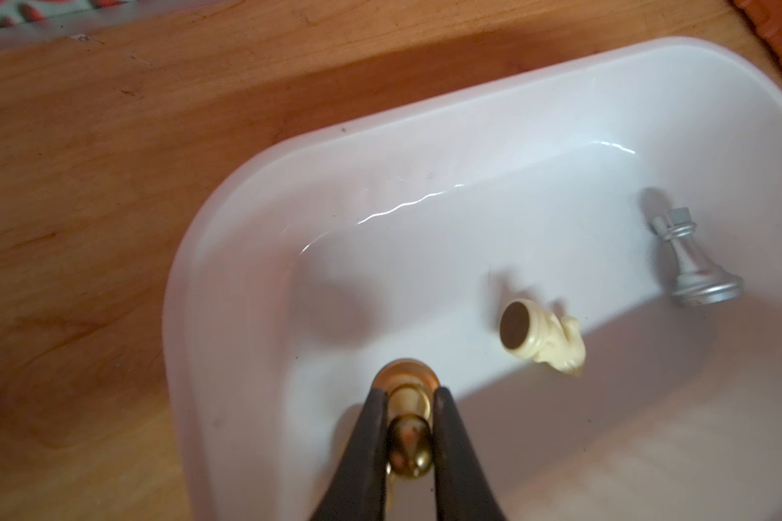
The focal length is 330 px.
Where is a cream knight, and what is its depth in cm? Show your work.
Location: (543, 340)
Edge pixels: (500, 318), (586, 355)
Size in pixels = √((586 - 500)² + (355 - 318)²) = 94 px
True size ≈ 4.4 cm
Distance from the camera = focal length × true size / size in pixels = 330 × 4.4 / 94 = 15.4 cm
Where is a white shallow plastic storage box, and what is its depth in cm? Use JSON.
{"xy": [441, 137], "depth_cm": 13.0}
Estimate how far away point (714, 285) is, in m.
0.157
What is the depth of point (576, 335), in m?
0.156
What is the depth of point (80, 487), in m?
0.127
